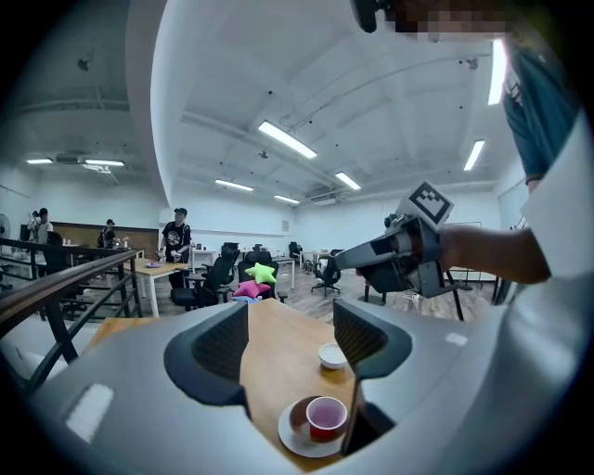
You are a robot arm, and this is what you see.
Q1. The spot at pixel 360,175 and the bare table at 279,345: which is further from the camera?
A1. The spot at pixel 360,175.

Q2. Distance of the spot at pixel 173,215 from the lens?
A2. 13.1 ft.

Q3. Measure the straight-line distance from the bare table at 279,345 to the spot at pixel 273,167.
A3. 15.6 ft.

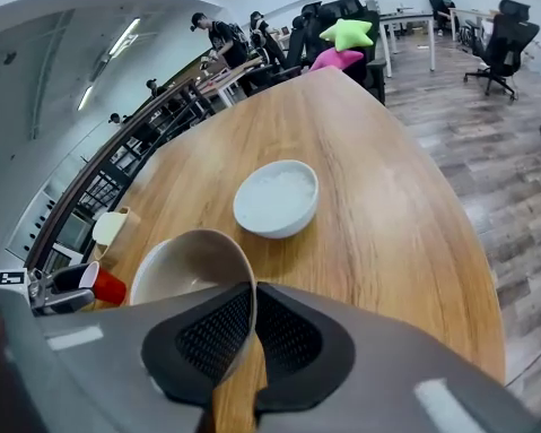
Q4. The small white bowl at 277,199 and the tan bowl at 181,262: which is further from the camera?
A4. The small white bowl.

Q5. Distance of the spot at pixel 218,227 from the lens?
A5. 0.9 ft.

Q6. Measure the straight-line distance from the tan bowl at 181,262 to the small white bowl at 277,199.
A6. 0.4 ft.

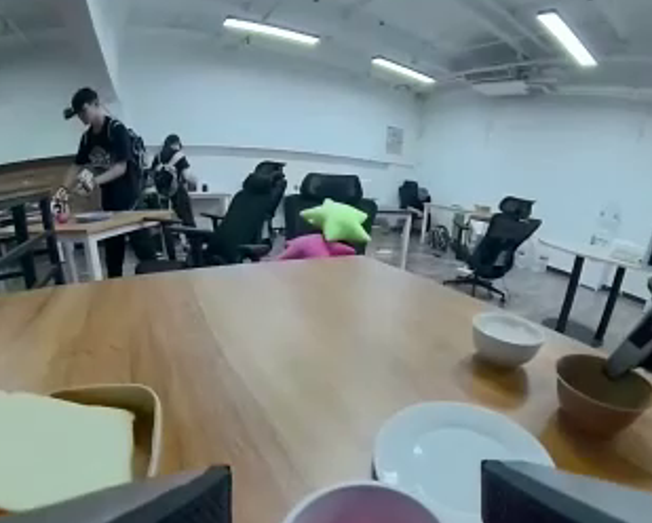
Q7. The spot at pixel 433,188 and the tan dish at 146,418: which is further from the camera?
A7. The spot at pixel 433,188.

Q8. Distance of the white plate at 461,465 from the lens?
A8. 0.7 ft.

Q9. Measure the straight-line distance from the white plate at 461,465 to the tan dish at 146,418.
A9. 0.9 ft.

